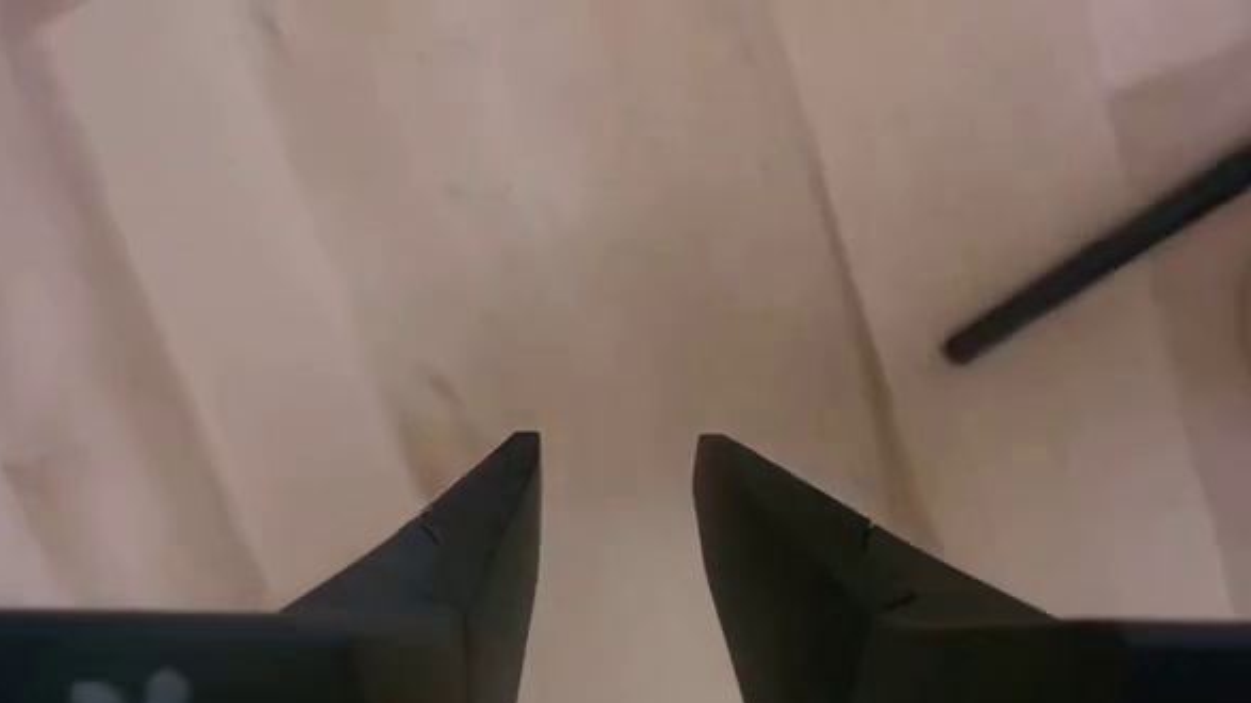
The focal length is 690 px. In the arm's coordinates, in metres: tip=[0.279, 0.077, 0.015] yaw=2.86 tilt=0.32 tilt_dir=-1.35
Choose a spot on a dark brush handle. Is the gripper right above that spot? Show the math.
Dark brush handle: at (1102, 252)
Going straight down, the gripper lands at: (638, 471)
Offset right in the image ~ 0.079 m
Offset up in the image ~ 0.041 m
Image right, in the arm's axes = (cos(yaw), sin(yaw)) = (cos(2.86), sin(2.86)) = (-0.961, 0.278)
Image up, in the arm's axes = (-sin(yaw), cos(yaw)) = (-0.278, -0.961)
Move = offset right * image right + offset up * image up = 0.079 * (-0.961, 0.278) + 0.041 * (-0.278, -0.961) = (-0.087, -0.017) m
New position = tip + move = (0.279, 0.077) + (-0.087, -0.017) = (0.192, 0.060) m
Distance to move = sqrt((-0.087)**2 + (-0.017)**2) = 0.089 m
Lined up (within 0.02 m)? 0.089 >= 0.02, so no
